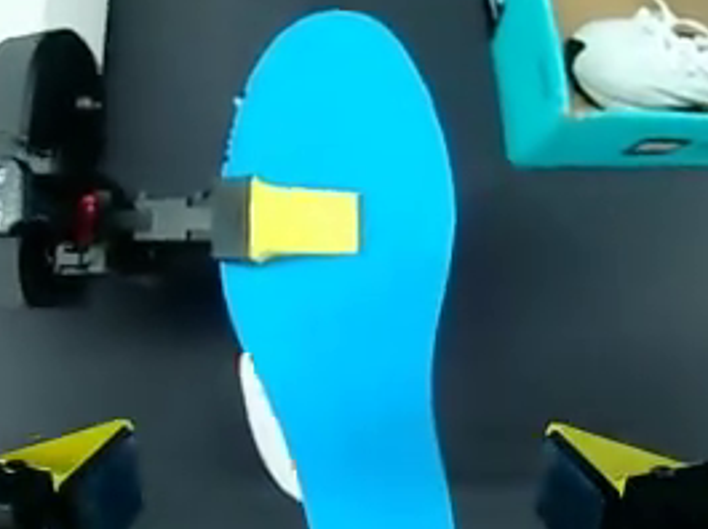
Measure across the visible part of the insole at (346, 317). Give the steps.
Actual size ≈ 7.7 cm
Endpoints: (231, 318), (439, 317)
Size in pixels = √((439 − 231)² + (318 − 317)²) = 208 px
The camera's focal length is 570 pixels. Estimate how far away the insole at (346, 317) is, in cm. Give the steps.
Distance from the camera = focal length × actual size ÷ size in pixels = 570 × 7.7 ÷ 208 = 21.1 cm
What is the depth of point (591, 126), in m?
0.40
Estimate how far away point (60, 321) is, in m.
0.51
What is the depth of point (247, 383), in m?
0.48
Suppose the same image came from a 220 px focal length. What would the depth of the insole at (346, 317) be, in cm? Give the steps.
Distance from the camera = focal length × actual size ÷ size in pixels = 220 × 7.7 ÷ 208 = 8.1 cm
